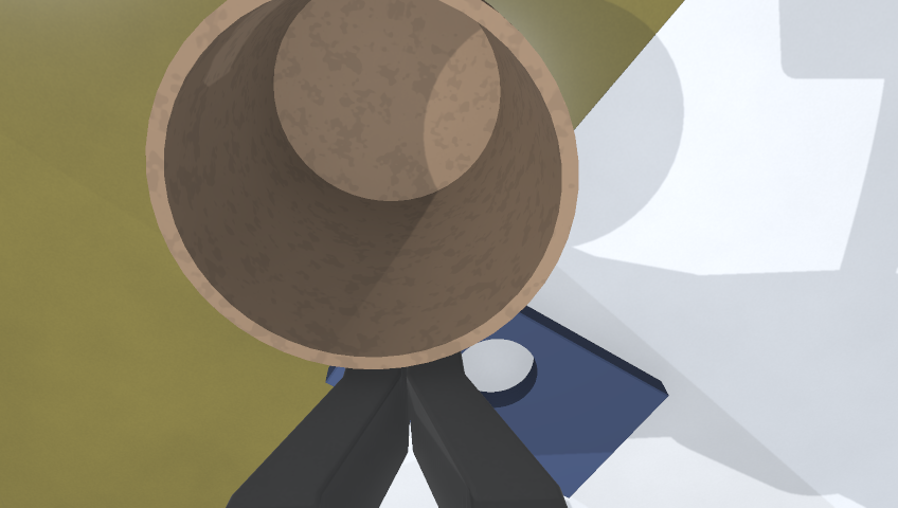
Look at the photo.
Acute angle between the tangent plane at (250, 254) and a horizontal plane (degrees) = 89
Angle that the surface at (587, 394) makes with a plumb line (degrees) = 90
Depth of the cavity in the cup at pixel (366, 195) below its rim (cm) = 7
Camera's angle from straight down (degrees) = 26
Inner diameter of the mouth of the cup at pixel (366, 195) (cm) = 6
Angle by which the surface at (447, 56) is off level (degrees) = 0
